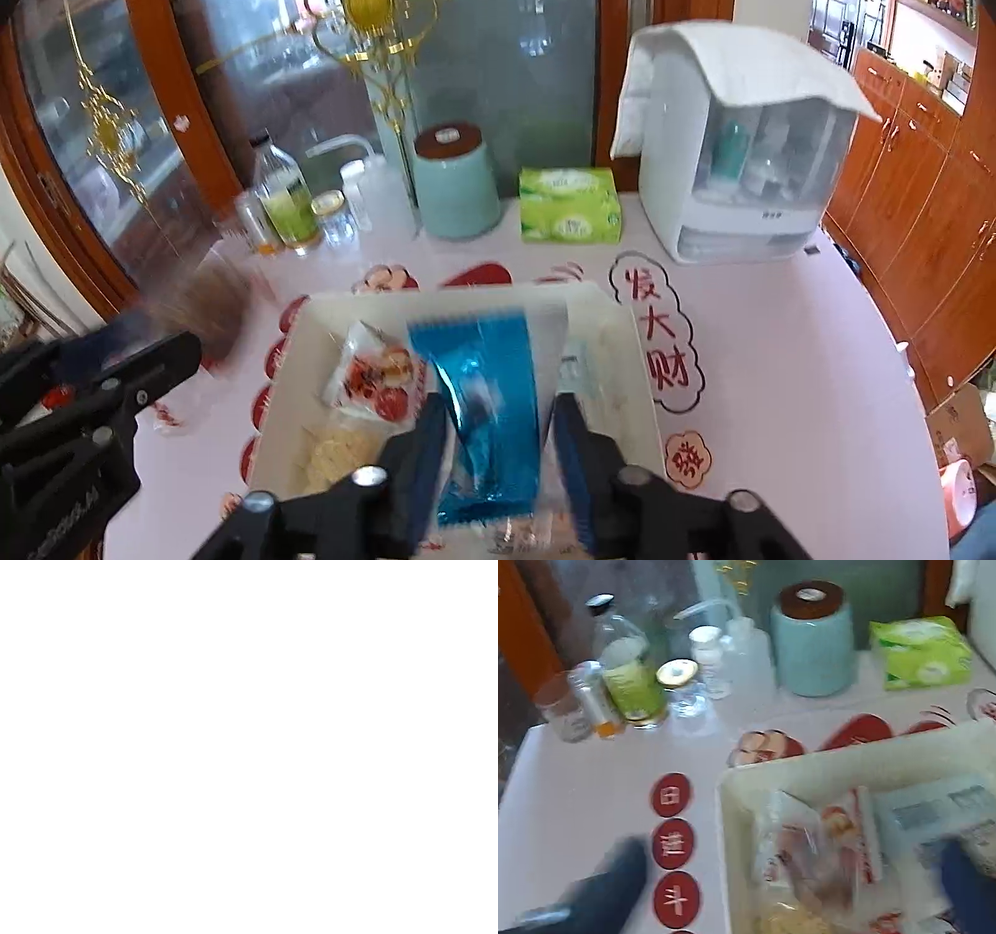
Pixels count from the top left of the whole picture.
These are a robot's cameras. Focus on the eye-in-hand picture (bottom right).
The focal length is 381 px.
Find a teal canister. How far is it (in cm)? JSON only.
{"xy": [810, 640], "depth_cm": 45.0}
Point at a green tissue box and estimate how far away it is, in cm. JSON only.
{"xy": [918, 652], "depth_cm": 47.3}
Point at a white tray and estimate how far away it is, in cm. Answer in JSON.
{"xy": [732, 911], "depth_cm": 26.4}
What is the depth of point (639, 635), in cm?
45.1
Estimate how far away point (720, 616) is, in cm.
51.6
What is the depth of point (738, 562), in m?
0.474
